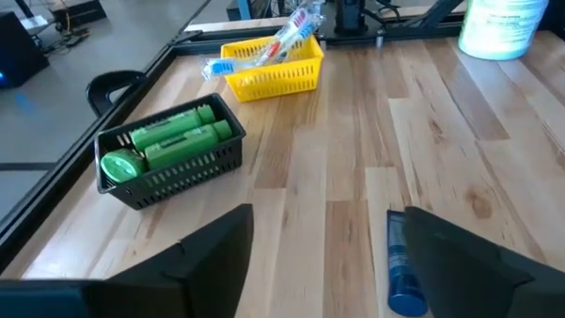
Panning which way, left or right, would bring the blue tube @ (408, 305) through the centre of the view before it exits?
Right.
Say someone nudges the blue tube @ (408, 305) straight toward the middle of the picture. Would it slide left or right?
Left.
